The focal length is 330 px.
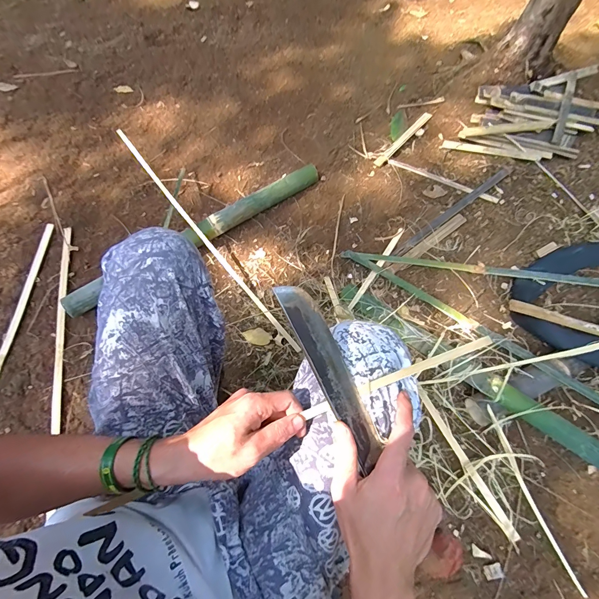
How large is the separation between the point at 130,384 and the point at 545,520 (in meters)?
0.821

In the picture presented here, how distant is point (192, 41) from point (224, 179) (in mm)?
771

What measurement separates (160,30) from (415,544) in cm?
187.3

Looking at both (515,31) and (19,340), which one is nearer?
(19,340)

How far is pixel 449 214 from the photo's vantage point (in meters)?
0.898

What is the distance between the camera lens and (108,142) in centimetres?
111.6

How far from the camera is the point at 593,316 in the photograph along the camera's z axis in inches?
32.69

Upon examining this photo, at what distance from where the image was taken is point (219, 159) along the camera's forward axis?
1.081 m

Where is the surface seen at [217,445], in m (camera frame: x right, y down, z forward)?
(-0.076, 0.135, 0.304)

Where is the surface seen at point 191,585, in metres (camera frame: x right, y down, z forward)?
(-0.112, 0.295, 0.340)

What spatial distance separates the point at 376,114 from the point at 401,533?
1.144 metres

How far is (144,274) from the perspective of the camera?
1.291ft

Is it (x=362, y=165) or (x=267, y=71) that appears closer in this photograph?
(x=362, y=165)

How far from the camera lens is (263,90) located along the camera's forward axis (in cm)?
121.1

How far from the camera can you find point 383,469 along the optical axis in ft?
0.991

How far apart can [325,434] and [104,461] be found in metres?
0.212

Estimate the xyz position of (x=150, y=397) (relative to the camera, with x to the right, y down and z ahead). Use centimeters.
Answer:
(-18.5, 12.2, 41.1)

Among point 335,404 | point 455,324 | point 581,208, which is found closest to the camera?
point 335,404

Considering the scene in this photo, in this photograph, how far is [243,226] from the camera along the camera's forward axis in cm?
94.7

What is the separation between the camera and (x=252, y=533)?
0.391 metres

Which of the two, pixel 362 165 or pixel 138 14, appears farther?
pixel 138 14

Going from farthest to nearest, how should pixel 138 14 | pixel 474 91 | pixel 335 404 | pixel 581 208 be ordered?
1. pixel 138 14
2. pixel 474 91
3. pixel 581 208
4. pixel 335 404

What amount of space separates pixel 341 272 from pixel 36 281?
82.4 cm
